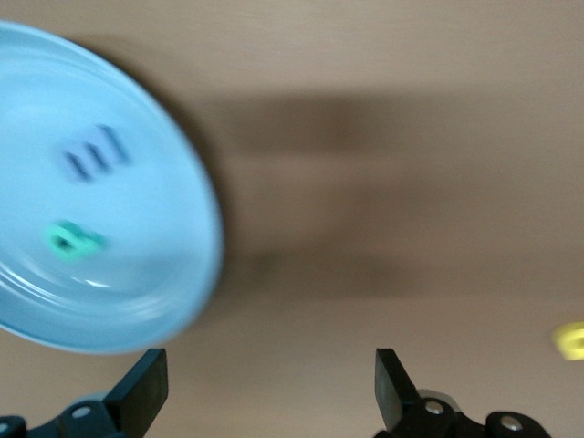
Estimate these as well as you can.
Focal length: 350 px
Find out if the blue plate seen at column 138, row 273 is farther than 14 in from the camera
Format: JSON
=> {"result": false}
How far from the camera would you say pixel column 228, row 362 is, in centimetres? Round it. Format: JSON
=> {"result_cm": 27}
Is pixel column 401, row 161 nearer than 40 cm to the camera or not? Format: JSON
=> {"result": true}
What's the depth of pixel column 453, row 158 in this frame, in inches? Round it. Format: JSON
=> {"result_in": 8}
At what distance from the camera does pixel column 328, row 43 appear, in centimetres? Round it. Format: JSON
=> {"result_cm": 18}
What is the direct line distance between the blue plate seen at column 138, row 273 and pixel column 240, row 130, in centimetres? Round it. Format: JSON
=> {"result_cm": 12}
